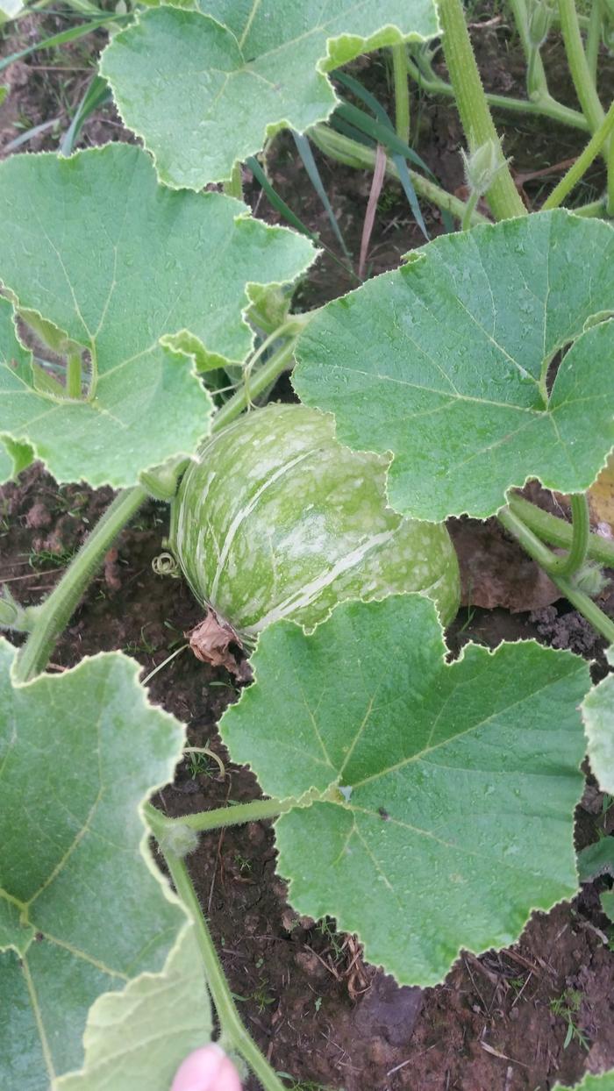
Guess how far the blade of grass at <391, 151> is from the lens. Answer: 111 cm or so.
At what distance from the camera does the thick green stem at <110, 531> appear? Answer: The thick green stem at <110, 531> sits about 92 cm away.
Give me the depth of the large lobed leaf at <415, 779>. Answer: Its depth is about 82 cm.
At what distance from the camera does the leaf stalk at <367, 161> appear? Answer: Maybe 113 cm.
is the point at <50, 809> further away than 160 cm from cam
Reply YES or NO. Answer: NO
Calculate the distance from the leaf stalk at <367, 161> to the thick green stem at <110, 531>. Answer: My estimate is 40 cm.
From the camera's point of view, how much farther is the striped squash fruit at <298, 524> than the point at <32, 931>? Answer: 13 cm behind.
